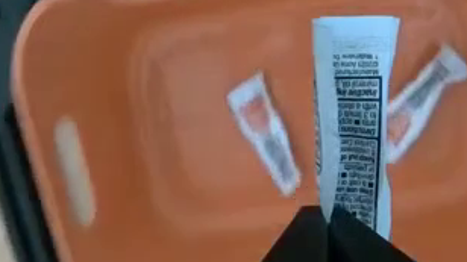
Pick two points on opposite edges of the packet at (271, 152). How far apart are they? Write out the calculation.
Actual size ≈ 6.3 cm
Opposite edges: (243, 83), (289, 194)
Size in the image = √((289 - 243)² + (194 - 83)²) = 120 px
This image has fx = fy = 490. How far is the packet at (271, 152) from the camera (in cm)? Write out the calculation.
Depth = focal length × actual size / size in the image = 490 × 6.3 / 120 = 25.7 cm
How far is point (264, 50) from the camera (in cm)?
24.4
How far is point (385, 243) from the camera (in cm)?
8.5
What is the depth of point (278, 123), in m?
0.249
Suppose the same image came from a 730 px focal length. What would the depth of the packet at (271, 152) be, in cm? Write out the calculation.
Depth = focal length × actual size / size in the image = 730 × 6.3 / 120 = 38.3 cm
